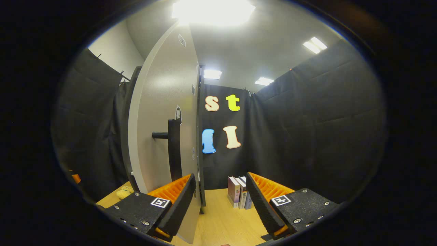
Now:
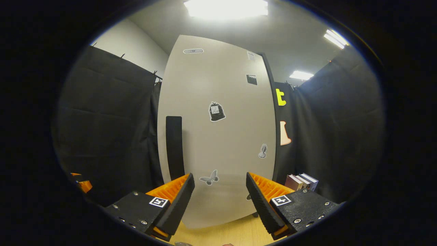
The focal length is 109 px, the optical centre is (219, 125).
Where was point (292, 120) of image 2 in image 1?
[244, 125]
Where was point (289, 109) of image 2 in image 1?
[242, 114]
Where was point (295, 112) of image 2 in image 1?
[248, 117]
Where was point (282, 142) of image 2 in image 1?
[229, 146]
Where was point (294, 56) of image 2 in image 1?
[262, 64]
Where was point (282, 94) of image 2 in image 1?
[237, 100]
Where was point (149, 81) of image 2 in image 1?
[115, 81]
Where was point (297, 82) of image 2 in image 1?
[261, 88]
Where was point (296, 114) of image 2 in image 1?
[249, 119]
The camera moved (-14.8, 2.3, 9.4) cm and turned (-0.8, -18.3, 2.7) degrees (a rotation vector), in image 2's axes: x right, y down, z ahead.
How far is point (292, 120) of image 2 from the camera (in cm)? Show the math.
Match in image 1: (244, 125)
Lens distortion: too large to triangulate
Estimated depth ~ 106.3 cm
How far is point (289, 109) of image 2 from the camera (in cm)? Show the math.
Match in image 1: (242, 114)
Lens distortion: too large to triangulate
Estimated depth ~ 111.5 cm
